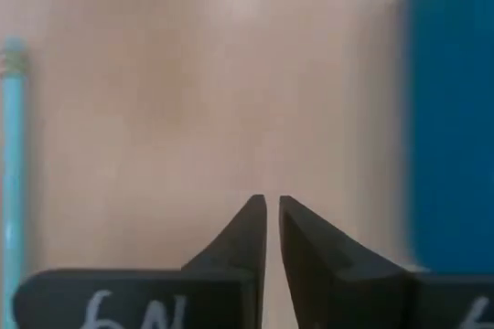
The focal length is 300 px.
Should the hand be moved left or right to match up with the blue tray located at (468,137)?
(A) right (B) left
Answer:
(A)
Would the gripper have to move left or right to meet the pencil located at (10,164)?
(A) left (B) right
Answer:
(A)
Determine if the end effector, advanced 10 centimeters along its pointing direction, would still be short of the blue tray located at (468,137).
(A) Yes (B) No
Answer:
(B)
